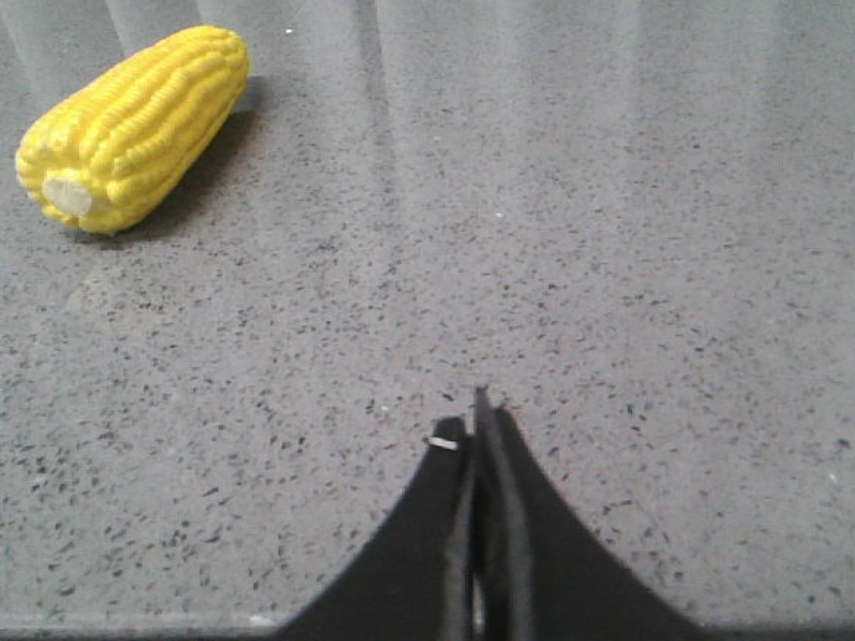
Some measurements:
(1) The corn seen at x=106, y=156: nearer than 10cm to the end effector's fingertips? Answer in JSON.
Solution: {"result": false}
